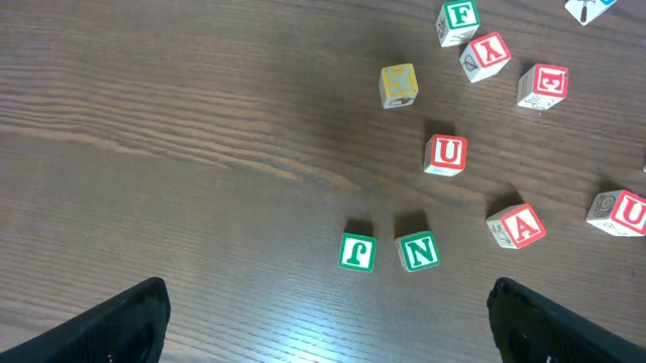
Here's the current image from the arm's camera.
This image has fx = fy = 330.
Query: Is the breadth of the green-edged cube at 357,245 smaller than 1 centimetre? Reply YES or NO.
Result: NO.
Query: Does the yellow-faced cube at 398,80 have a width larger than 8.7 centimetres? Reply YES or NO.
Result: NO.
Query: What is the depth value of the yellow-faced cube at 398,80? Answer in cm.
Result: 31 centimetres.
